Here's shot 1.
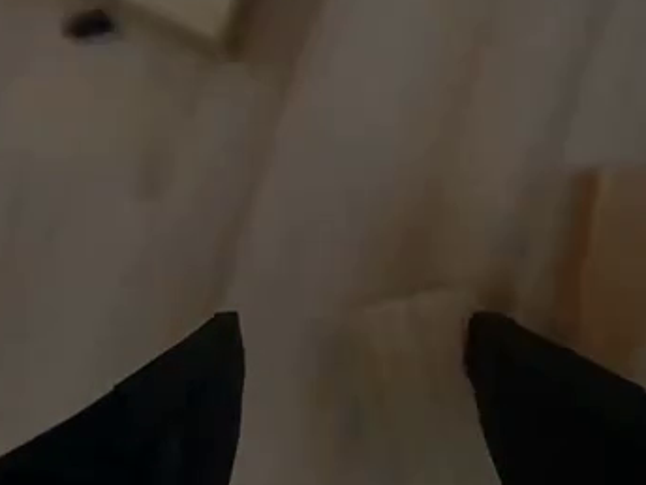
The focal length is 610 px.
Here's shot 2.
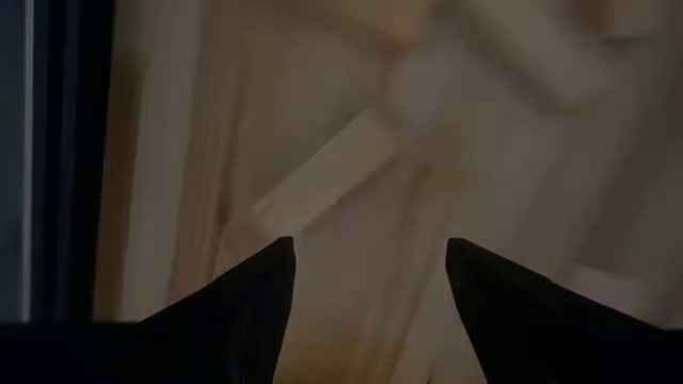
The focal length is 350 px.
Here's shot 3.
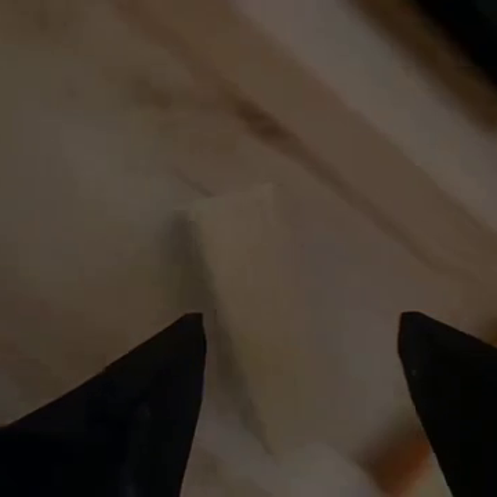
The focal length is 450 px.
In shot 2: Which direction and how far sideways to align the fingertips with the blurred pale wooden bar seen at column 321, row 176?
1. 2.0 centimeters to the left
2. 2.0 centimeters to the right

1

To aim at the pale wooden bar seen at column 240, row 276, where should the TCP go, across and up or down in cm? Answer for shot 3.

1.7 centimeters to the left / 0.6 centimeters up

